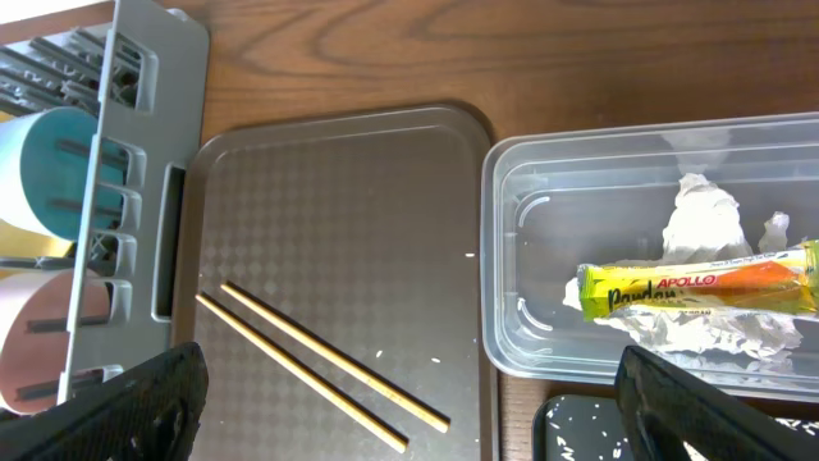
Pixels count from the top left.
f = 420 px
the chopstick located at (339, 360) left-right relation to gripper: left
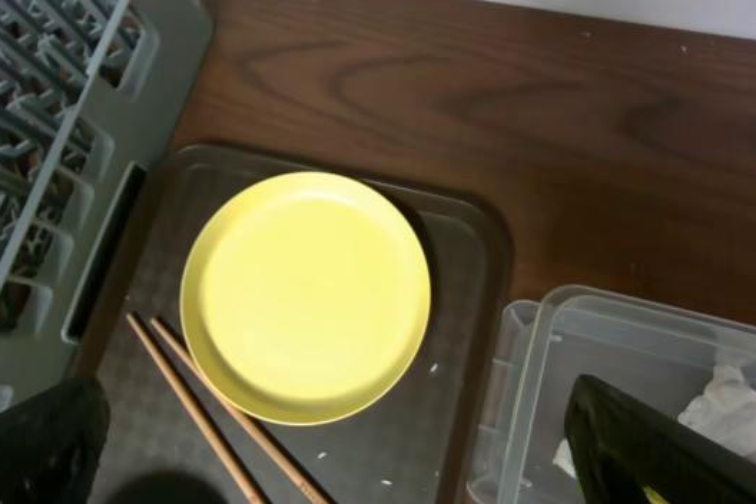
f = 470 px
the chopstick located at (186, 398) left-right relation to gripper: left
